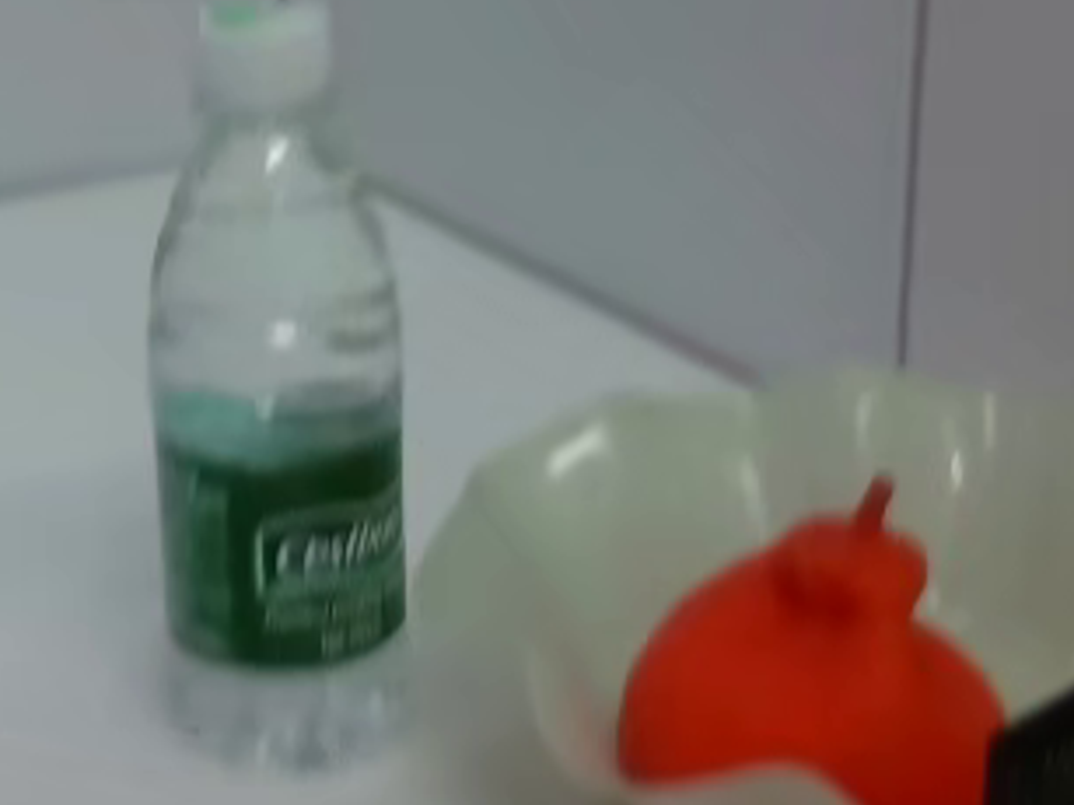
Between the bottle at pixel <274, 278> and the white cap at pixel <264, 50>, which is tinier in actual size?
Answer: white cap
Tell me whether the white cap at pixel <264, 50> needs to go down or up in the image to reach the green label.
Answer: down
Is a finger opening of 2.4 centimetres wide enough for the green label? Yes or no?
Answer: No
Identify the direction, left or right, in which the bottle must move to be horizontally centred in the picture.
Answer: right
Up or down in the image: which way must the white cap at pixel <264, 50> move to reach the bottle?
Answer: down
